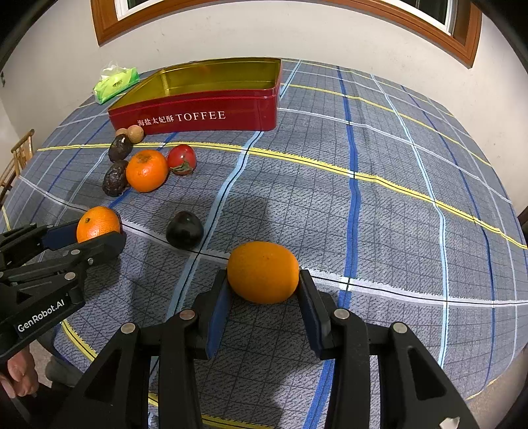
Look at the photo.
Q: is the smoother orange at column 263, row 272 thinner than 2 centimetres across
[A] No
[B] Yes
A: [A]
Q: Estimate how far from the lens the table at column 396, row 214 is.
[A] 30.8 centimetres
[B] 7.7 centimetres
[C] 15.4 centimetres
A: [C]
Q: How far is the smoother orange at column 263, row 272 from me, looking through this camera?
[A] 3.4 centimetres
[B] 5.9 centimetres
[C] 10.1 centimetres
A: [C]
